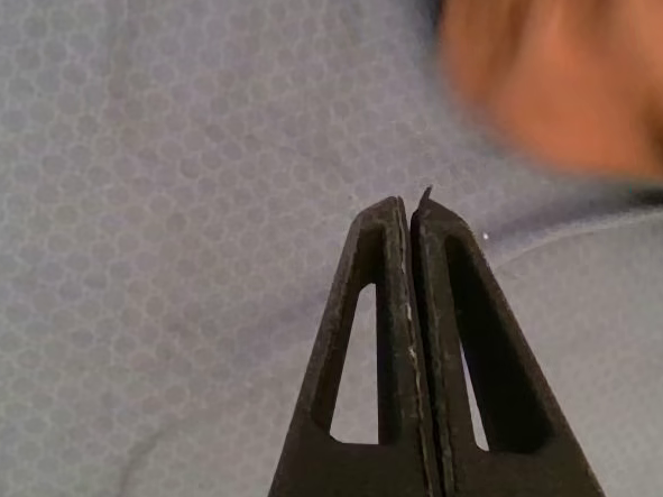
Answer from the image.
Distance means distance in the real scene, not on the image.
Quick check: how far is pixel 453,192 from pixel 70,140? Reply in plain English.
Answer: I'd say 14.3 centimetres.
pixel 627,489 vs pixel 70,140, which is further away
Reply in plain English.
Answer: Pixel 627,489 is farther.
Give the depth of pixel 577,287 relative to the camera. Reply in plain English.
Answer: 32.9 centimetres from the camera.
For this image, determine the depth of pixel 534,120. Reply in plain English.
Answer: I'd estimate 27.0 centimetres.
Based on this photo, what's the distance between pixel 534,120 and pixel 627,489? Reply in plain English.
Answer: The distance is about 21.6 centimetres.
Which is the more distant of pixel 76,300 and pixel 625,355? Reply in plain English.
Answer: My answer is pixel 625,355.
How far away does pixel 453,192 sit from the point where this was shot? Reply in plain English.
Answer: Pixel 453,192 sits about 28.9 centimetres away.
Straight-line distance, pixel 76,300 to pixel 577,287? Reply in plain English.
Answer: Somewhere around 21.2 centimetres.
